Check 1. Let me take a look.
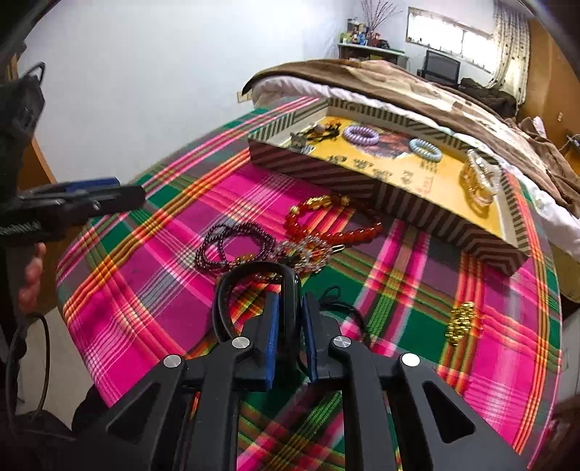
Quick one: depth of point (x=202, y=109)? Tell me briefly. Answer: Roughly 119.8 cm.
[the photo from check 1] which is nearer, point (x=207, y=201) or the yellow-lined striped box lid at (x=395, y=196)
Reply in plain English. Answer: The yellow-lined striped box lid at (x=395, y=196), by the look of it.
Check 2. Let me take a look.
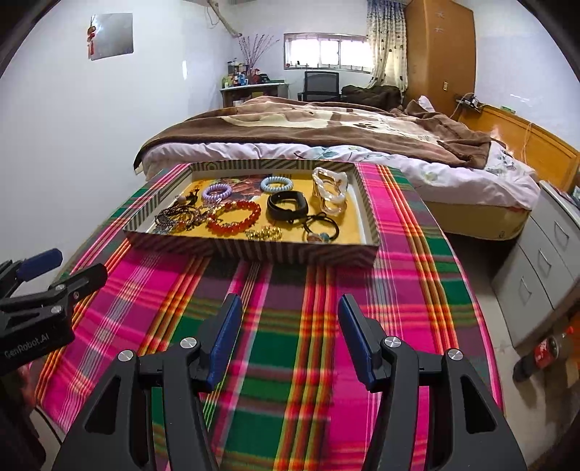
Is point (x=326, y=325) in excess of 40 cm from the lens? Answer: No.
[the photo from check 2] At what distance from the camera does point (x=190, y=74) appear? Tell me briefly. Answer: About 157.2 cm from the camera.
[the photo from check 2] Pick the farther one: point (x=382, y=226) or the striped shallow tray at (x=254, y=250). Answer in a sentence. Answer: Point (x=382, y=226) is farther.
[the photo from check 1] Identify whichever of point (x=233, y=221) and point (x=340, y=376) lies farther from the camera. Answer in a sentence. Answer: Point (x=233, y=221), it's more distant.
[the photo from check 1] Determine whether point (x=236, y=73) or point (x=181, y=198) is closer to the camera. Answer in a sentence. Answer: Point (x=181, y=198) is closer to the camera.
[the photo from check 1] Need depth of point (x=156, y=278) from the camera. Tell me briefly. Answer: Close to 15.8 cm.
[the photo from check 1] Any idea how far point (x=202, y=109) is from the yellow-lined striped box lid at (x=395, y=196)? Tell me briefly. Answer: Roughly 147.8 cm in a straight line.
